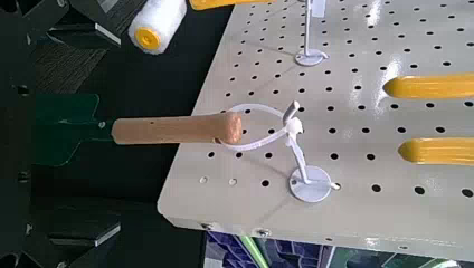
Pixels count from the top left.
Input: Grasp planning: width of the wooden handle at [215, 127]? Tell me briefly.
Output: About 1.5cm.
